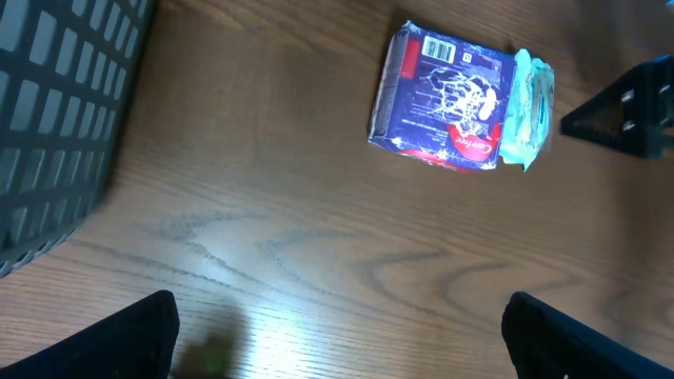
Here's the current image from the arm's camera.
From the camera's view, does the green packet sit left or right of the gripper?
right
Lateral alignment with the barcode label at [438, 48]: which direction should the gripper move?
right
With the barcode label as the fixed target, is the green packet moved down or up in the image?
up
